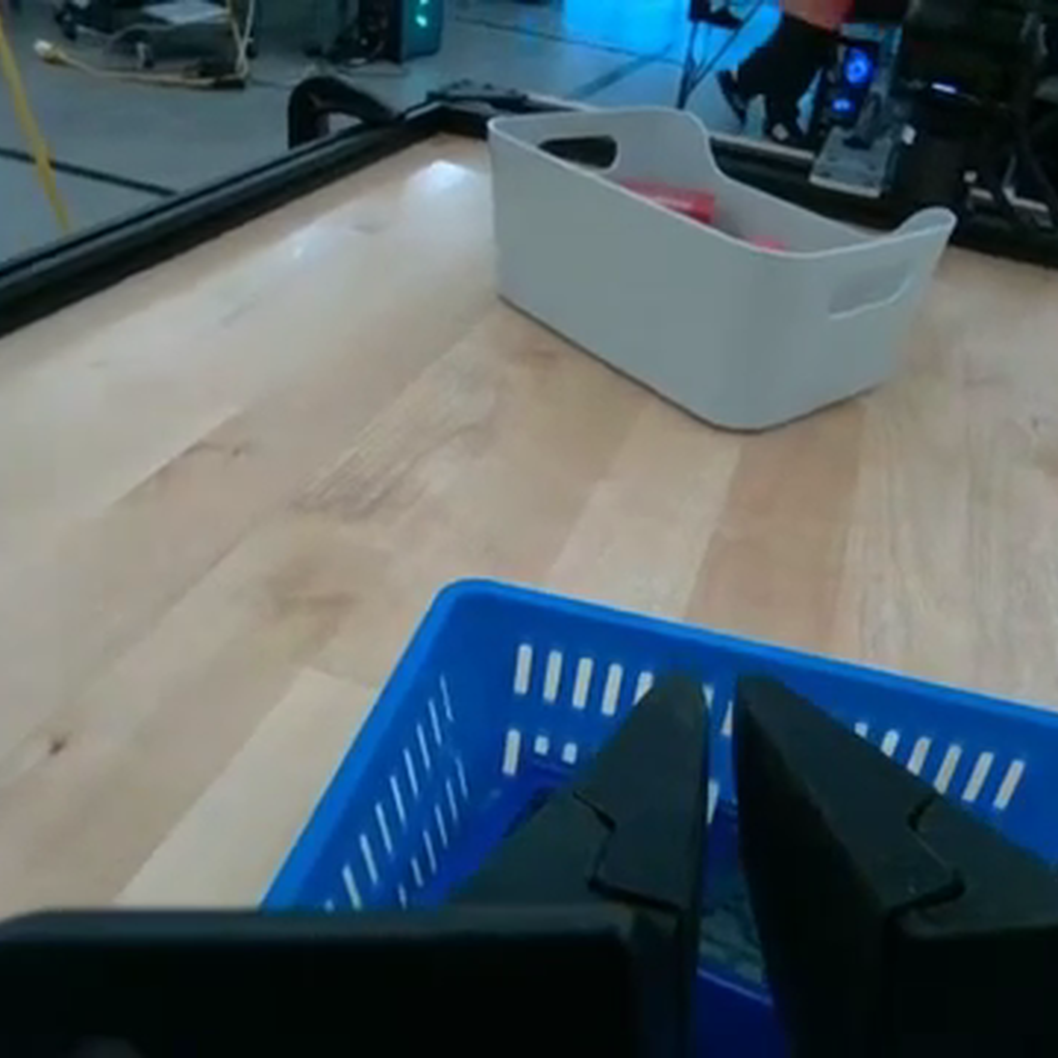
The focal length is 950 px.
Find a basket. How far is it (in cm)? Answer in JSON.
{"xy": [753, 333], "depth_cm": 37.3}
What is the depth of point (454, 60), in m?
4.629
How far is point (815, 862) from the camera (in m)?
0.073
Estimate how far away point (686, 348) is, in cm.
39.4
